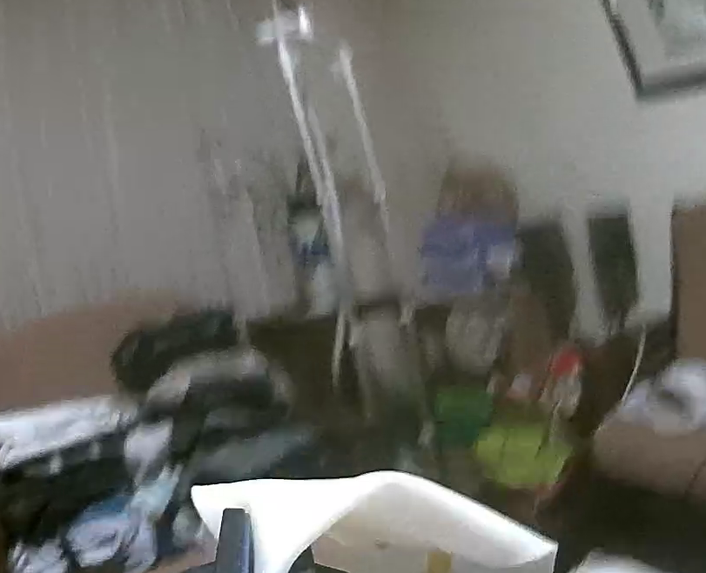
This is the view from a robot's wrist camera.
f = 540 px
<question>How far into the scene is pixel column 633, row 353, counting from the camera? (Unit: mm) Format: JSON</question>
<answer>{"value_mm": 1292}</answer>
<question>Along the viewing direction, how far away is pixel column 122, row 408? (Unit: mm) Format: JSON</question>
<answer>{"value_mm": 1222}</answer>
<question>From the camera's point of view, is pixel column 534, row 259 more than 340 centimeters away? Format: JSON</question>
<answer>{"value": false}</answer>
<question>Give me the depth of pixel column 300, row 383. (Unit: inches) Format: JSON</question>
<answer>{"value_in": 55.3}</answer>
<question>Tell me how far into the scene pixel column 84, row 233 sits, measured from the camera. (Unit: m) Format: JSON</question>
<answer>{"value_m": 1.383}</answer>
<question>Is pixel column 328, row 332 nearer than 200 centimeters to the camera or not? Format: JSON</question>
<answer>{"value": true}</answer>
